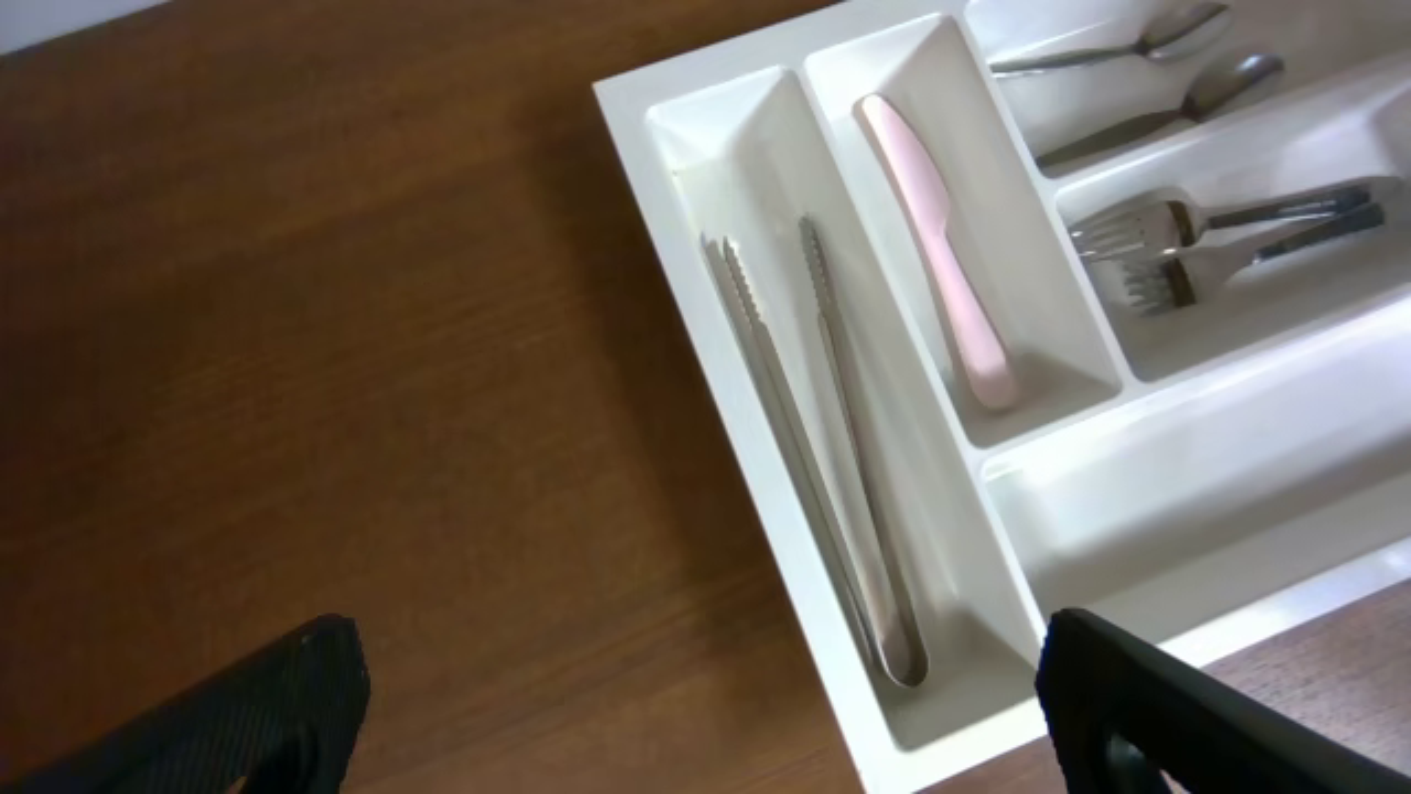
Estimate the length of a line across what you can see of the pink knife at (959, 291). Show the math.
Real size: about 17.1 cm
Edges: (883, 100), (1005, 407)
Apparent size = sqrt((1005 - 883)^2 + (407 - 100)^2) = 330 px
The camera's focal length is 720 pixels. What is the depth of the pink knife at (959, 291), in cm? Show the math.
Distance = focal length * real size / apparent size = 720 * 17.1 / 330 = 37.3 cm
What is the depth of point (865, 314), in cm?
34.3
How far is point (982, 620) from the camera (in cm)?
33.0
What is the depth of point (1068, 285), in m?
0.328
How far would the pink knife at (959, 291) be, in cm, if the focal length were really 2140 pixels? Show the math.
Distance = focal length * real size / apparent size = 2140 * 17.1 / 330 = 110.9 cm
